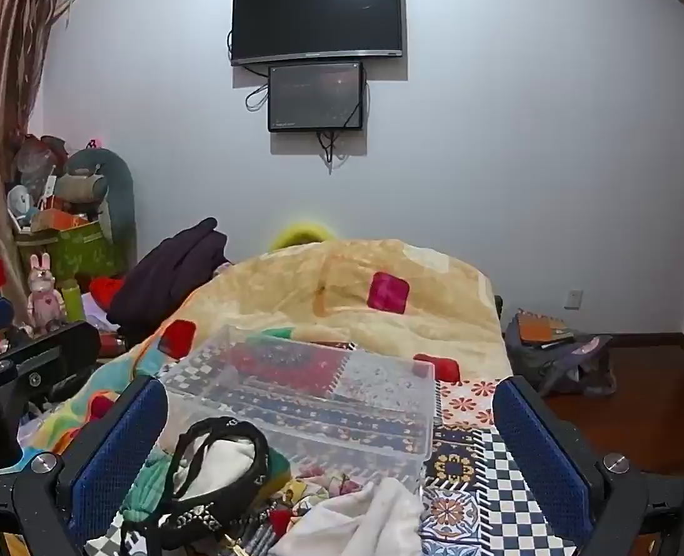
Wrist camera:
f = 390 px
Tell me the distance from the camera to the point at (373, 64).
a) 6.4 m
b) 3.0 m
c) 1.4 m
c
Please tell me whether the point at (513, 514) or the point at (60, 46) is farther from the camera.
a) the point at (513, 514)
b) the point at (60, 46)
b
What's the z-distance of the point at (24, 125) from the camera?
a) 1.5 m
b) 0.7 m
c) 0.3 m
a
